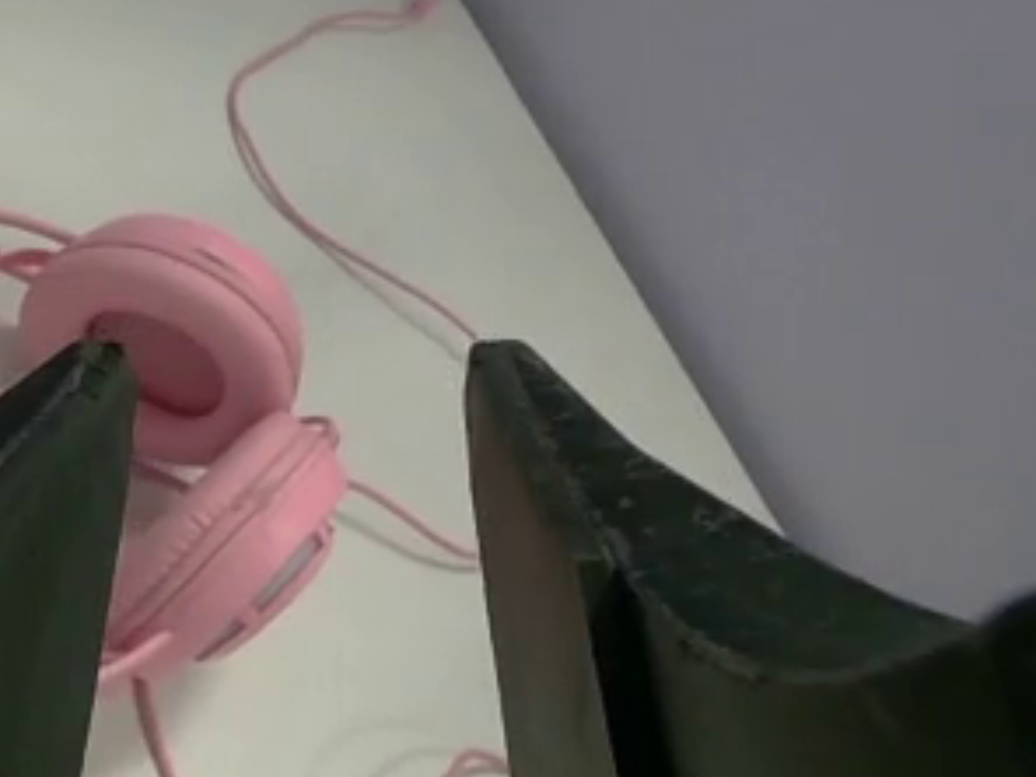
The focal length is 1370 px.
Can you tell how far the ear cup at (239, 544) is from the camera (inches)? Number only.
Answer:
17.0
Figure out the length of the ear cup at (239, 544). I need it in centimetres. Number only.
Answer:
9.1
